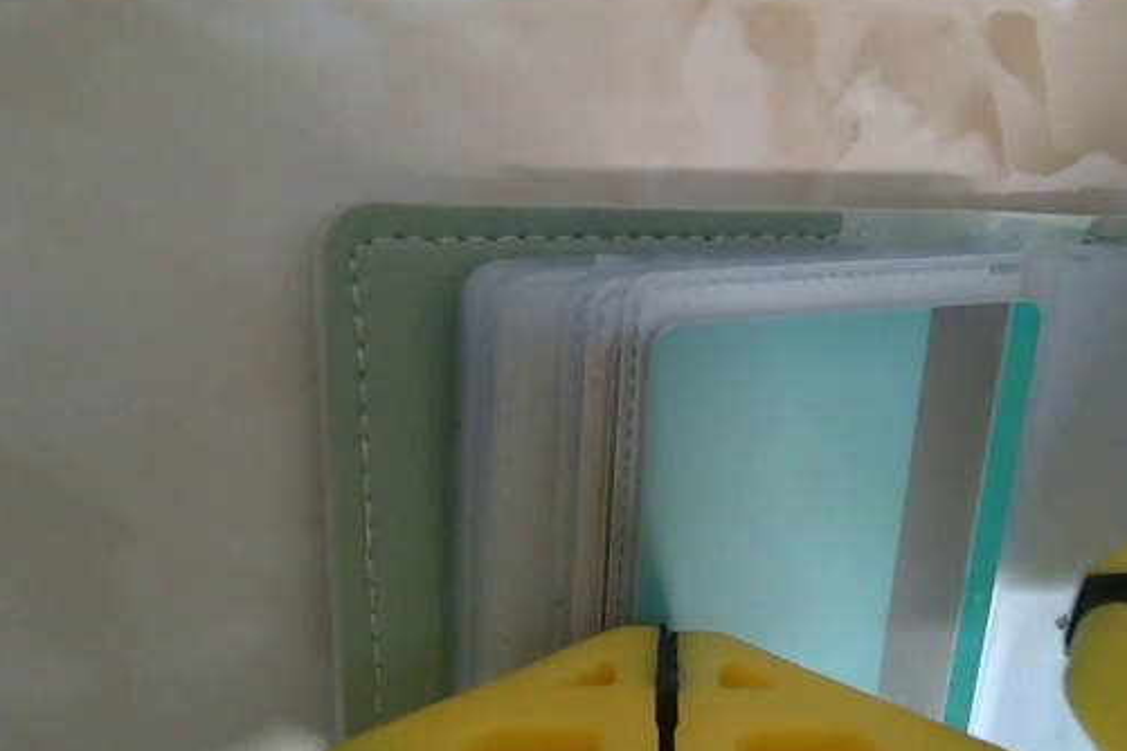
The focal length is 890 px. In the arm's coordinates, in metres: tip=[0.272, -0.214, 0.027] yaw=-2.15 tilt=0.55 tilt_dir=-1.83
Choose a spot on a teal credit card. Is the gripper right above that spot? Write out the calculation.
Teal credit card: at (779, 480)
Going straight down, the gripper lands at: (606, 604)
Offset right in the image ≈ 0.018 m
Offset up in the image ≈ 0.016 m
Image right, in the arm's axes = (cos(yaw), sin(yaw)) = (cos(-2.15), sin(-2.15)) = (-0.547, -0.837)
Image up, in the arm's axes = (-sin(yaw), cos(yaw)) = (0.837, -0.547)
Move = offset right · image right + offset up · image up = 0.018 · (-0.547, -0.837) + 0.016 · (0.837, -0.547) = (0.004, -0.024) m
Goal = tip + move = (0.272, -0.214) + (0.004, -0.024) = (0.276, -0.238) m
Length of the move = √(0.004² + (-0.024)²) = 0.024 m
Lined up (within 0.02 m)? 0.024 ≥ 0.02, so no
